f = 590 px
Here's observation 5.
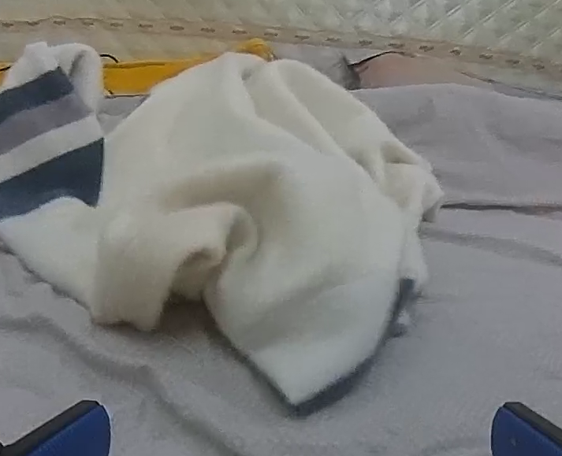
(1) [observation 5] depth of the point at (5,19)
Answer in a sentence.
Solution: From where the picture was taken, the point at (5,19) is about 1.053 metres away.
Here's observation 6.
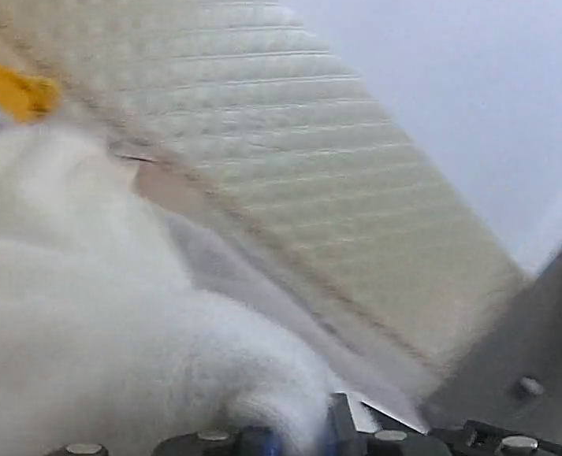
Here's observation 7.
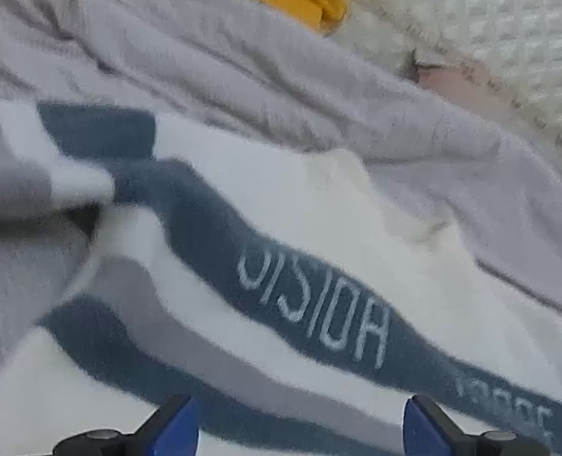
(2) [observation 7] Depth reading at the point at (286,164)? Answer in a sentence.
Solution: The scene depth at the point at (286,164) is 0.498 metres.
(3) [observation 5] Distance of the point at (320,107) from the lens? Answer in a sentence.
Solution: Measured from the camera, the point at (320,107) is 0.817 metres away.
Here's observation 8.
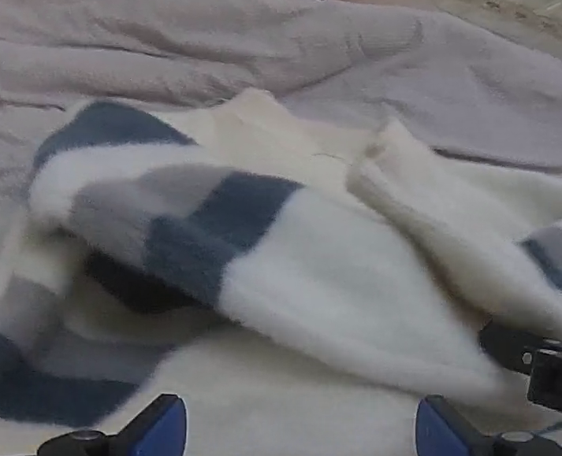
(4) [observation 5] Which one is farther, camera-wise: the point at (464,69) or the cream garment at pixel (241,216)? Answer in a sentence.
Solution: Between the point at (464,69) and the cream garment at pixel (241,216), the greater distance from the camera belongs to the point at (464,69).
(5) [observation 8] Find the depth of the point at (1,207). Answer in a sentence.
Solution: The point at (1,207) is at a depth of 0.380 metres.
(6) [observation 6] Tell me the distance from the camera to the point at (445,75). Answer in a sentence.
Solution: As far as I can tell, the point at (445,75) is 1.343 metres from the camera.
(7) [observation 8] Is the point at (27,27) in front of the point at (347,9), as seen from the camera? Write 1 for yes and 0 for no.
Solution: 1
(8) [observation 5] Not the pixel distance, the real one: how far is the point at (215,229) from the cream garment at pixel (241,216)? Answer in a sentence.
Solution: The estimated distance from the cream garment at pixel (241,216) to the point at (215,229) is 0.031 metres.
